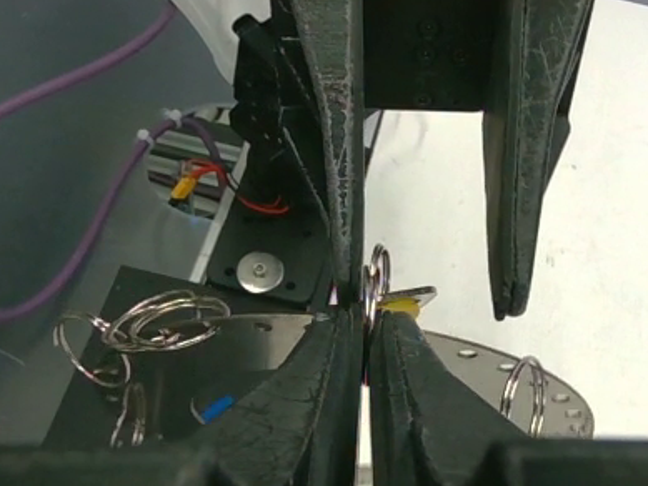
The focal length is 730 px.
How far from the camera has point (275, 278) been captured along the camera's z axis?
0.47 m

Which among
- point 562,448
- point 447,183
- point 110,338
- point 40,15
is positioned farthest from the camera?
point 40,15

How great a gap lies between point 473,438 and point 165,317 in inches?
15.55

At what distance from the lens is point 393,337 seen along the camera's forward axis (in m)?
0.13

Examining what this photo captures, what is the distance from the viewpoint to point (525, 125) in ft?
0.48

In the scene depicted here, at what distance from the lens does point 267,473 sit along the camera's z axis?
2.80 inches

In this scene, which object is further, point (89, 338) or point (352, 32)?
point (89, 338)

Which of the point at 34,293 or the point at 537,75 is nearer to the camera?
the point at 537,75

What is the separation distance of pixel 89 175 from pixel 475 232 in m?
0.27

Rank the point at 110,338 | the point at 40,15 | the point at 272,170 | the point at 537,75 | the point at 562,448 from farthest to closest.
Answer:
the point at 40,15 > the point at 272,170 > the point at 110,338 > the point at 537,75 > the point at 562,448

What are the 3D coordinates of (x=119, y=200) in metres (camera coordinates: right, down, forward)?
(-0.138, -0.029, 0.504)

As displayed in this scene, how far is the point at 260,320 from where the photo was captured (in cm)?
45.7

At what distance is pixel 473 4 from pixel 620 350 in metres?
0.34

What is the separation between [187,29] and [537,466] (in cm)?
59.0

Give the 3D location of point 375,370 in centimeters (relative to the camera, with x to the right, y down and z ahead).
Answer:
(0.9, 2.3, 12.9)

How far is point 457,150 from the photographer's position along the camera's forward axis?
536 millimetres

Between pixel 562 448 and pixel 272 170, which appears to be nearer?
pixel 562 448

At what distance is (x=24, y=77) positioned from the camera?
21.85 inches

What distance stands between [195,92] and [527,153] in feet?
1.44

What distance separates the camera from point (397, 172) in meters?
0.53

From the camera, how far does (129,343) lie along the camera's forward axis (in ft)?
1.46

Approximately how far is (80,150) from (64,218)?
5.7 centimetres

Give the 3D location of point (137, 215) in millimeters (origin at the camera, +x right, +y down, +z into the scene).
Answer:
(-124, -19, 498)
